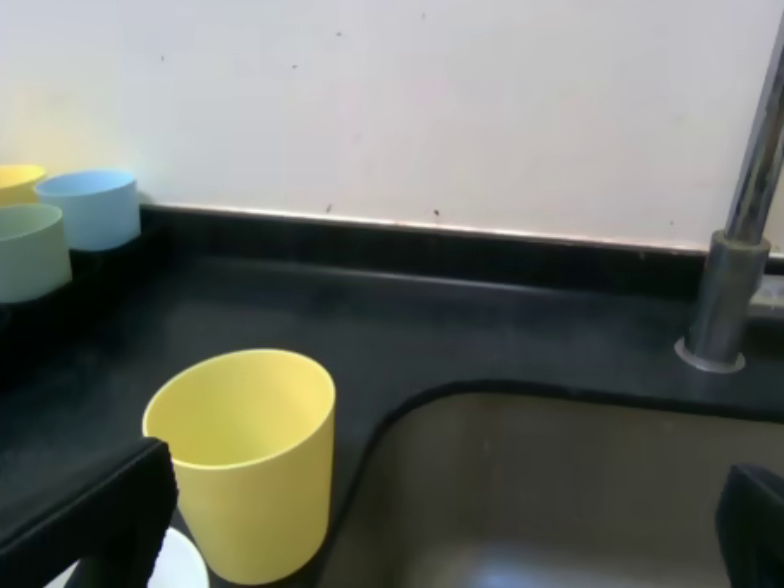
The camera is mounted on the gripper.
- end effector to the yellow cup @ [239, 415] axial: 0.14 m
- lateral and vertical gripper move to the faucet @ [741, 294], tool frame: 0.19 m right and 0.11 m down
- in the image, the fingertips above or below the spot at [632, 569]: above
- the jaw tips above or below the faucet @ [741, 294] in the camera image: below
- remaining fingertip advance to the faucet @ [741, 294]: 0.26 m
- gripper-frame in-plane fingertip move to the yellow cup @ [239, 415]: 0.10 m left and 0.11 m down
